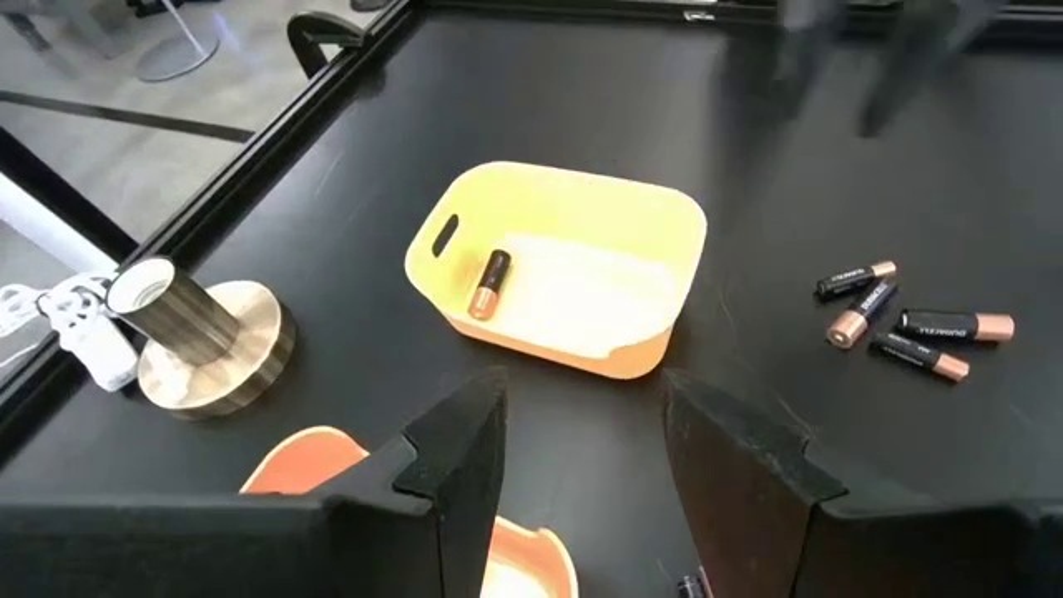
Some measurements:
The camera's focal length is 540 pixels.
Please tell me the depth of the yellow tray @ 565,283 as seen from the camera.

The yellow tray @ 565,283 sits about 36.3 cm away.

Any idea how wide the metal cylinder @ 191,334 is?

About 4.2 cm.

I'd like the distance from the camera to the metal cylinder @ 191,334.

About 33.7 cm from the camera.

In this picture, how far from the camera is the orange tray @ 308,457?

About 26.6 cm from the camera.

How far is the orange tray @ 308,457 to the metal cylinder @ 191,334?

13.9 cm

